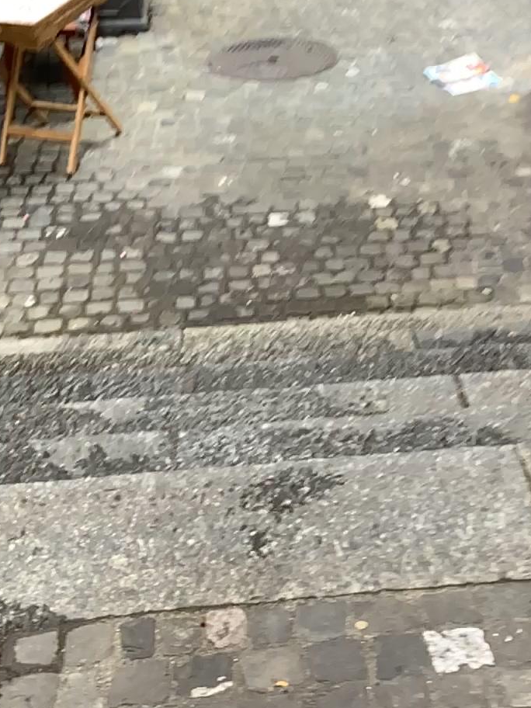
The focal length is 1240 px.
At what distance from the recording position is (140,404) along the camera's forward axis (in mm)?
3346

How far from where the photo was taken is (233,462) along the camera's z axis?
265 centimetres

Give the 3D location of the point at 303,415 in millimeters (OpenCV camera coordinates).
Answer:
(92, 150, 2992)

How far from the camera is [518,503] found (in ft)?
7.84

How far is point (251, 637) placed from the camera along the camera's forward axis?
7.02 ft

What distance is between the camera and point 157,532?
2387mm

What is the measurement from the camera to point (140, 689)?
2047 mm

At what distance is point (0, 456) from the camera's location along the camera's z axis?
2.95 metres

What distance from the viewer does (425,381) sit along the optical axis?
3.30m

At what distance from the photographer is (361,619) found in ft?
7.09
